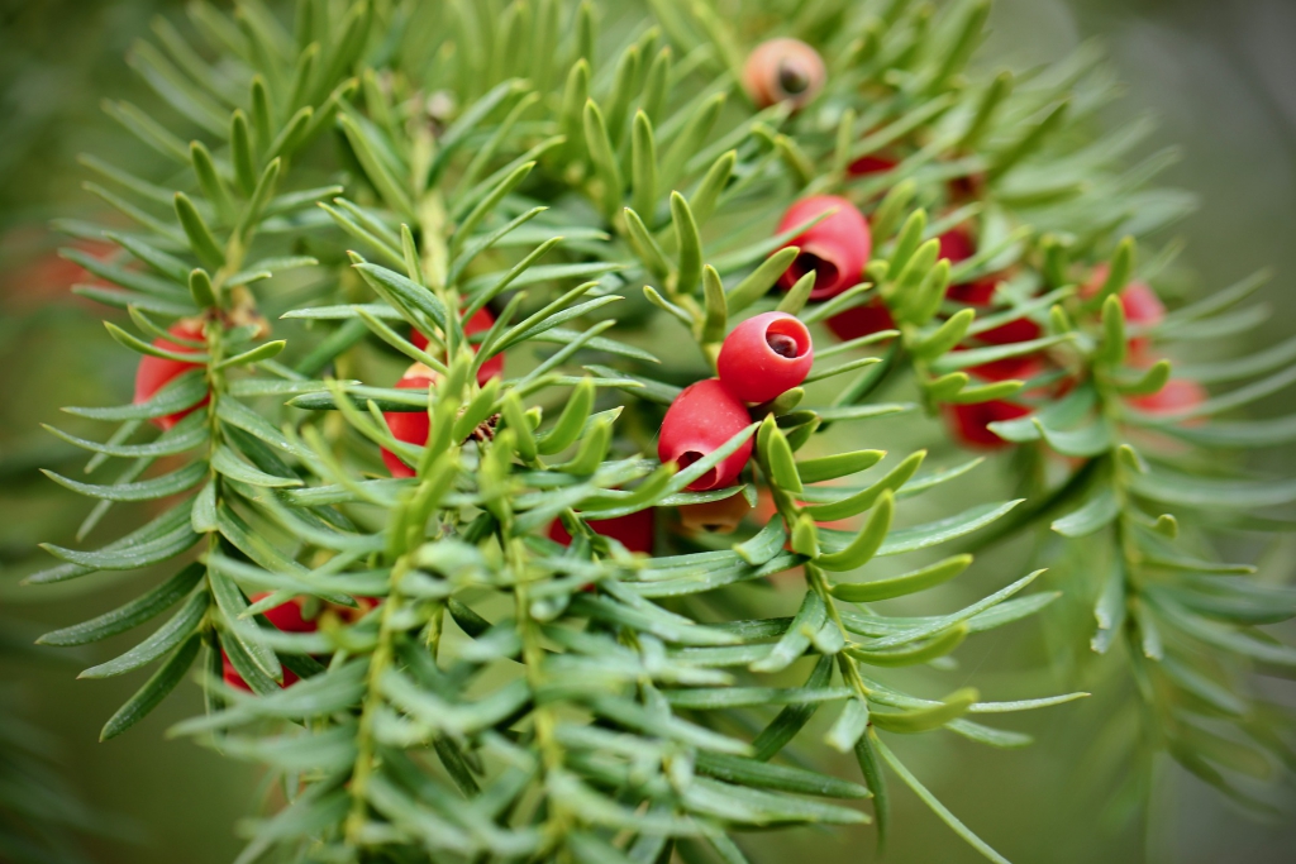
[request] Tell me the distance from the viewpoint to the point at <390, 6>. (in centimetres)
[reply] 15.7 cm
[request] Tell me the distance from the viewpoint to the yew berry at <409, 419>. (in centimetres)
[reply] 10.8 cm
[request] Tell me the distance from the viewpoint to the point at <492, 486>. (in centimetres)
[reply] 8.7 cm
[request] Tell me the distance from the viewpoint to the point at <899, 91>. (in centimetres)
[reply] 15.2 cm
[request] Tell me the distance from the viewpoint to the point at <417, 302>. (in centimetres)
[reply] 10.0 cm
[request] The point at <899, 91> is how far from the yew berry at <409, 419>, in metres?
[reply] 0.090 m
